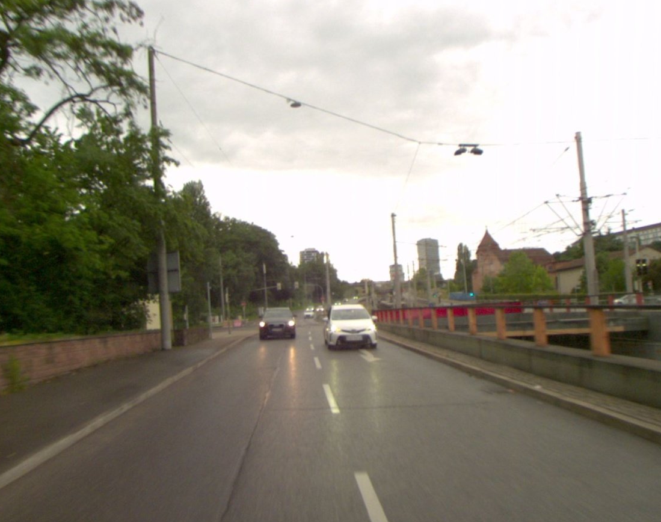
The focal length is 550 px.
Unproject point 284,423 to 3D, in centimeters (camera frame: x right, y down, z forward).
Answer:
(-68, 240, 781)

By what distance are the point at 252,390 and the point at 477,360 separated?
18.4ft

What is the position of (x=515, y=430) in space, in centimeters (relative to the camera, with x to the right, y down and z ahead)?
(289, 269, 853)

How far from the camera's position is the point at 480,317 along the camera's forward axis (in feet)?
113

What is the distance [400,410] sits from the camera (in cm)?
1076

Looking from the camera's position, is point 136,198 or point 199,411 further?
point 136,198

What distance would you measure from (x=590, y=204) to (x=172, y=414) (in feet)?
110

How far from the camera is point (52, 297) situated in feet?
54.0

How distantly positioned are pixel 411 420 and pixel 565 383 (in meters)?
2.64

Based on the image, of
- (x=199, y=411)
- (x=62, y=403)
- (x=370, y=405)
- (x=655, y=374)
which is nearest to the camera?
(x=199, y=411)

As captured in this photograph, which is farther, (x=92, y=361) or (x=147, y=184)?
(x=147, y=184)

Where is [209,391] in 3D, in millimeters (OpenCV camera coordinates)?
(-2529, 2700, 10985)

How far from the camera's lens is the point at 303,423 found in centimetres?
991

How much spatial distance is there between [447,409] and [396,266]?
3808 centimetres

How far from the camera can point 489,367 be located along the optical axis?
12.5m

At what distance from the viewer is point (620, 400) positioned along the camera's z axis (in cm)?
745

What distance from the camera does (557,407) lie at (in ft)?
30.1

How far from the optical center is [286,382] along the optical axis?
39.1ft

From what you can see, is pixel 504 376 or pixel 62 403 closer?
pixel 62 403

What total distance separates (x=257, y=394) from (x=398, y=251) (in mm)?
38713

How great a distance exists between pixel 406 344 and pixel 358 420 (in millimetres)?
12387

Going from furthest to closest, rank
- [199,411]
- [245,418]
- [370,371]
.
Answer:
1. [370,371]
2. [199,411]
3. [245,418]

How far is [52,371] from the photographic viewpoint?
1199 centimetres
